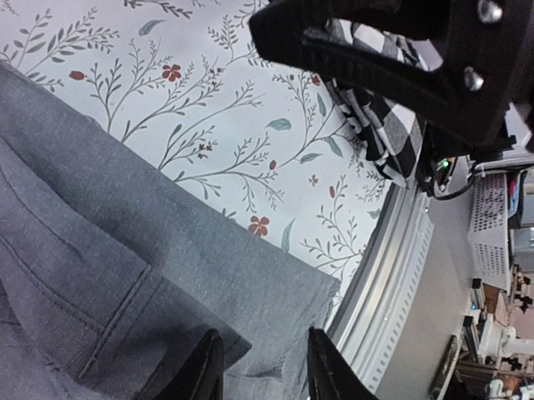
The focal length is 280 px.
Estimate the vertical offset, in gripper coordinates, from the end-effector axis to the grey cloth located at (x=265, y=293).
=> 5.2 centimeters down.
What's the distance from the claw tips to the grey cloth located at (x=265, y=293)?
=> 9.3 centimeters.
